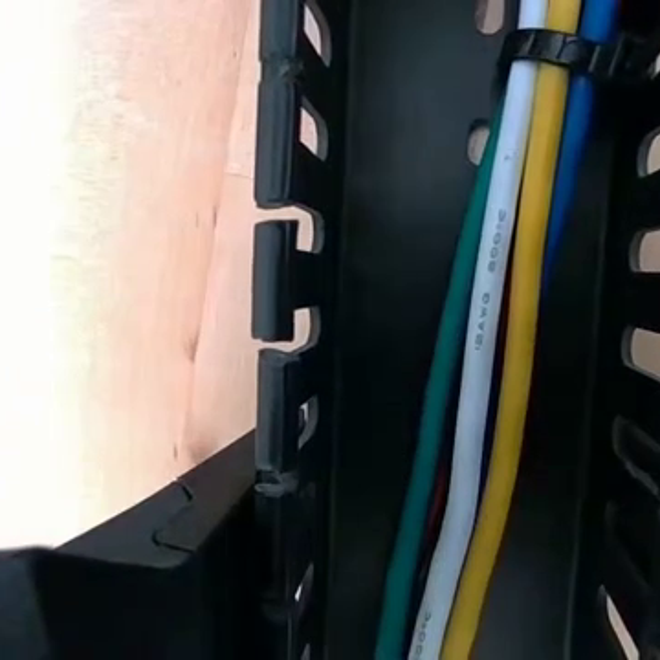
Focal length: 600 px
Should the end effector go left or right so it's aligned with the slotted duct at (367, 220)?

left

